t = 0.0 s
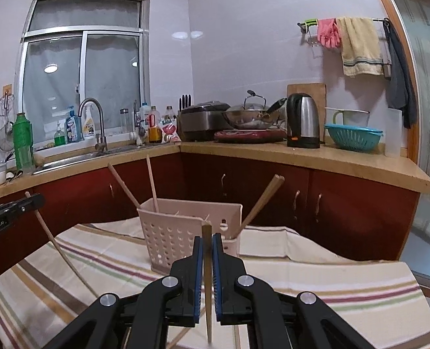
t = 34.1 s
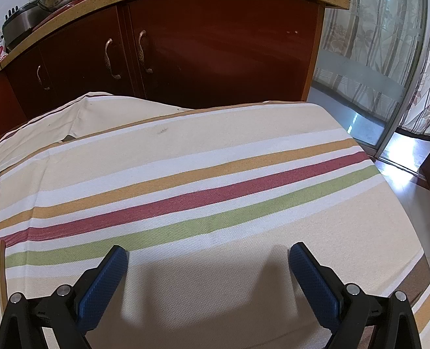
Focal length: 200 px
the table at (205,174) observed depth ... 15 centimeters
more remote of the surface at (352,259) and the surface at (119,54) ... the surface at (119,54)
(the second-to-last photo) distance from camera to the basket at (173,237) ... 33 centimeters
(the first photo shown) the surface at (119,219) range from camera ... 87 centimeters
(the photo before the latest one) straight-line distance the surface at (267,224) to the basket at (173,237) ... 52 centimeters
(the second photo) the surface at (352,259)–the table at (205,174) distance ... 12 centimeters
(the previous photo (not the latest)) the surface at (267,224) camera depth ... 75 centimeters
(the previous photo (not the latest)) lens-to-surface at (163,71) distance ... 153 centimeters
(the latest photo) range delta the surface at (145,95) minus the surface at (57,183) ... 29 centimeters
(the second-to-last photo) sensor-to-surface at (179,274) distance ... 8 centimeters
